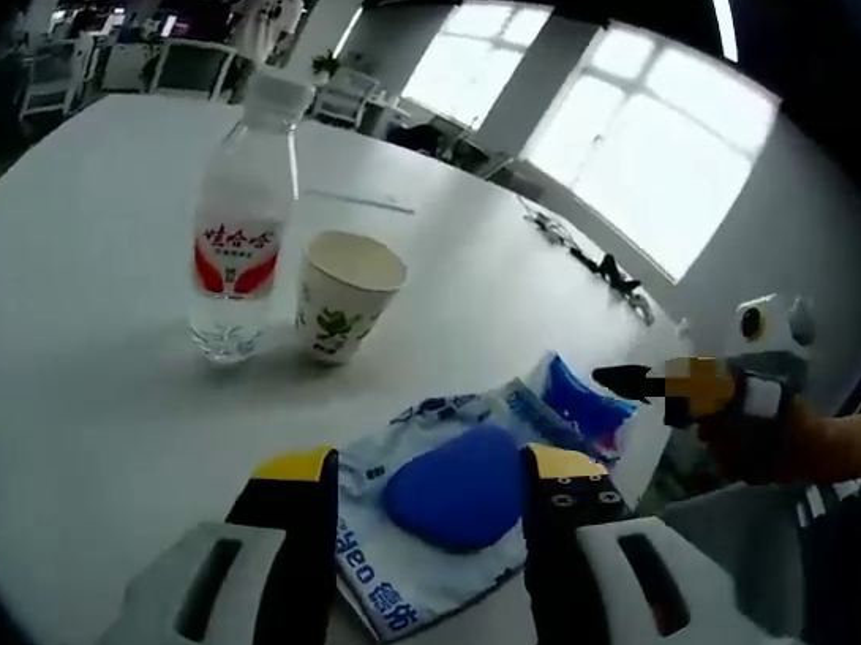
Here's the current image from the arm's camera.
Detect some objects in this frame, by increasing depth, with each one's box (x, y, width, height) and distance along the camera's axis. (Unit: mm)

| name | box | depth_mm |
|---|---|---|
| white blue plastic package | [337, 354, 282, 289] | 128 |
| clear plastic water bottle | [190, 70, 123, 294] | 133 |
| paper cup | [295, 231, 111, 133] | 224 |
| green potted plant | [311, 51, 30, 33] | 2643 |
| white chair | [311, 68, 68, 62] | 2648 |

